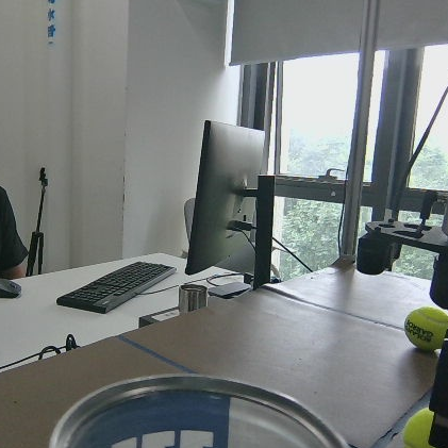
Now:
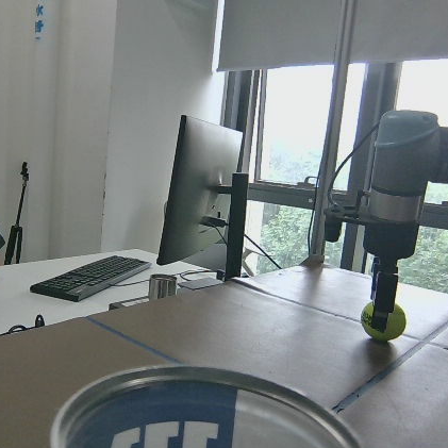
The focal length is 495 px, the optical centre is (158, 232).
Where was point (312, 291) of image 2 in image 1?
[347, 295]
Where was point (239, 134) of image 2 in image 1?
[262, 134]
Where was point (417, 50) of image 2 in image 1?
[440, 33]
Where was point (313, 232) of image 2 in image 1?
[343, 231]
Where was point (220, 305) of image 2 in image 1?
[254, 317]
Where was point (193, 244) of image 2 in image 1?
[220, 250]
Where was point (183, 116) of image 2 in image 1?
[207, 121]
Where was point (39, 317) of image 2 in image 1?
[70, 337]
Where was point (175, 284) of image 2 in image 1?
[205, 294]
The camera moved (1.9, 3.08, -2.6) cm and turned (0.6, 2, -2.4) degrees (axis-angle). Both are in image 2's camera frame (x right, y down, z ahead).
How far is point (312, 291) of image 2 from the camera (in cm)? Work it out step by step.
Same point in image 1: (347, 295)
Lens distortion: small
Without the rotation = (347, 295) rotated by (-0.6, -2, 2.4) degrees = (325, 307)
Parallax in y = 307 − 291 = 16 px
Pixels from centre = 307 − 232 = 75 px
Depth = (focal length × move down − pixels from centre × move ahead) / parallax = (495 × 3.08 − 75 × (-2.6)) / 16 = (1524.6 − (-195)) / 16 = 1719.6 / 16 = 107.5 cm
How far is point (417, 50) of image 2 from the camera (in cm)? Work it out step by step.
Same point in image 1: (440, 33)
Lens distortion: small
Without the rotation = (440, 33) rotated by (-0.6, -2, 2.4) degrees = (424, 54)
Parallax in x = 424 − 417 = 7 px, too small to triangulate
Depth ≈ 214.4 cm
